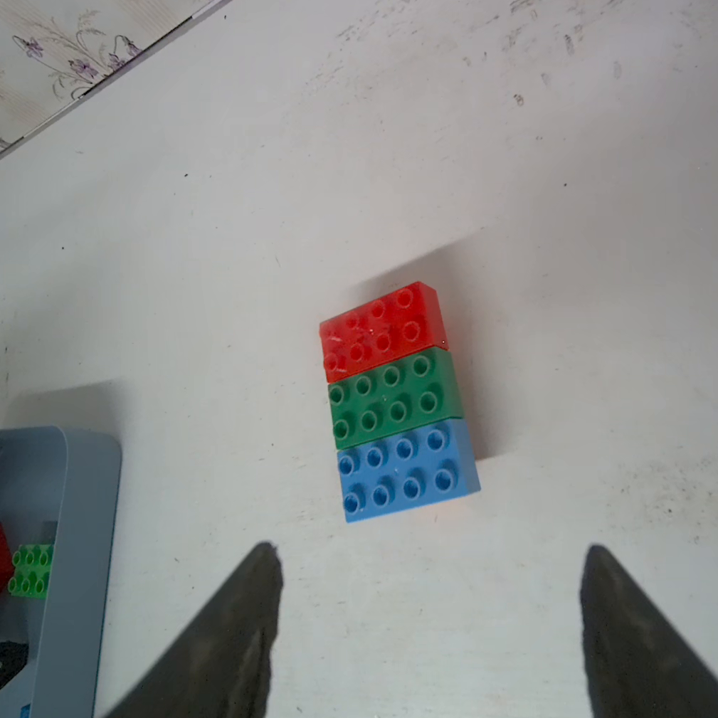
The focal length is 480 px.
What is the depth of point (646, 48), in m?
0.258
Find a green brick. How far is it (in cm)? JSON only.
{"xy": [398, 397], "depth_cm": 23.0}
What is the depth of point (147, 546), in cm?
32.7
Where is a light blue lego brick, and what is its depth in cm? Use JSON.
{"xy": [408, 471], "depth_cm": 21.9}
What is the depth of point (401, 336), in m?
0.231
